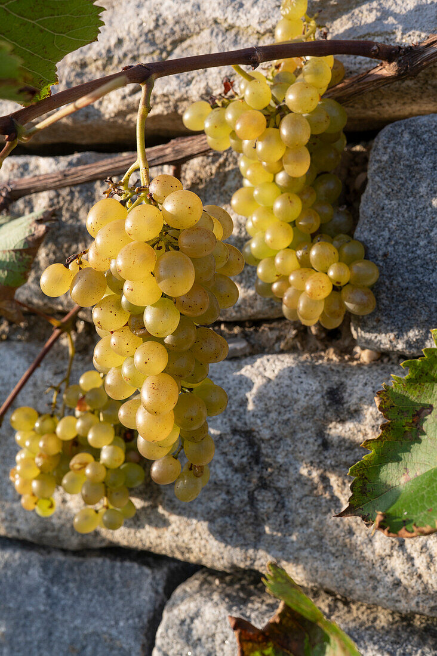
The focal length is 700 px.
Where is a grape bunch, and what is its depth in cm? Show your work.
Pixel: (159, 321)
Opposite edges: (151, 182), (180, 499)
Apparent size = √((180 − 151)² + (499 − 182)²) = 318 px
Real size ≈ 13.7 cm
Depth = focal length × real size ÷ apparent size = 700 × 13.7 ÷ 318 = 30.2 cm
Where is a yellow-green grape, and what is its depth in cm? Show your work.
Pixel: (175, 273)
Opposite edges: (171, 250), (177, 295)
Apparent size = √((177 − 171)² + (295 − 250)²) = 45 px
Real size ≈ 1.8 cm
Depth = focal length × real size ÷ apparent size = 700 × 1.8 ÷ 45 = 28.0 cm
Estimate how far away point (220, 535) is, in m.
0.43
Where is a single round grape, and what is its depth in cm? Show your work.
Pixel: (135, 260)
Opposite edges: (119, 274), (151, 247)
Apparent size = √((151 − 119)² + (274 − 247)²) = 42 px
Real size ≈ 1.7 cm
Depth = focal length × real size ÷ apparent size = 700 × 1.7 ÷ 42 = 28.3 cm
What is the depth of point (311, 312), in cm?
36.9
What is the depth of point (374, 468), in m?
0.32
